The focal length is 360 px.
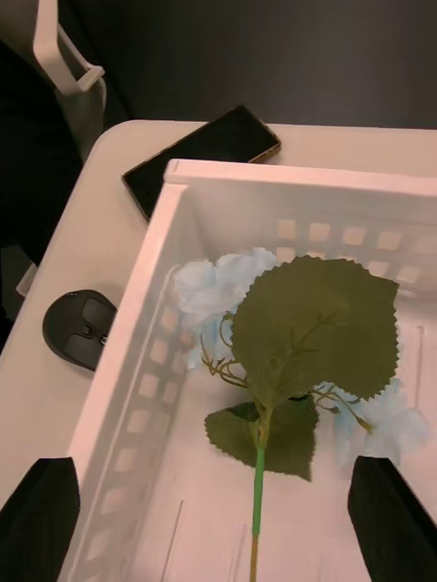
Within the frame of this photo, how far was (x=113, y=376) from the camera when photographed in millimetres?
216

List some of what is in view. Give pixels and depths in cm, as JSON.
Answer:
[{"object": "basket", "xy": [137, 365], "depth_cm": 23.7}, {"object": "black phone", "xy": [211, 141], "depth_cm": 39.1}, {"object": "dark computer mouse", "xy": [80, 326], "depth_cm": 32.5}]

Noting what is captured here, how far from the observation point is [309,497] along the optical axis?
0.263 m

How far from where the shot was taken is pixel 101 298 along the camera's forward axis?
33.7cm

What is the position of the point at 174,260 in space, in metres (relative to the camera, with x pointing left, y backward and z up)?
(0.031, -0.265, 0.023)

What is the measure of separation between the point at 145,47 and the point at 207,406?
6.123ft

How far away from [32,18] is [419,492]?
3.178 feet

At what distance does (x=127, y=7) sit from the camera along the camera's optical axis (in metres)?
1.795

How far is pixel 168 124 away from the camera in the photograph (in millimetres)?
438

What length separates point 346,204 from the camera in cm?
23.6

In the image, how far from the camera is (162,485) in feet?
0.933

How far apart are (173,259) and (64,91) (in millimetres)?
662

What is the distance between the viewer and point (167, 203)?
0.254m

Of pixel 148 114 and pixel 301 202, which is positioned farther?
pixel 148 114

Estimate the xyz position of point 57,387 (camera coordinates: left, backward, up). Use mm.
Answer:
(153, -342, -93)

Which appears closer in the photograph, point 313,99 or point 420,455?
point 420,455

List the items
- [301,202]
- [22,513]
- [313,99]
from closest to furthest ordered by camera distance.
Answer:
[22,513], [301,202], [313,99]

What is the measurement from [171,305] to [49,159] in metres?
0.467
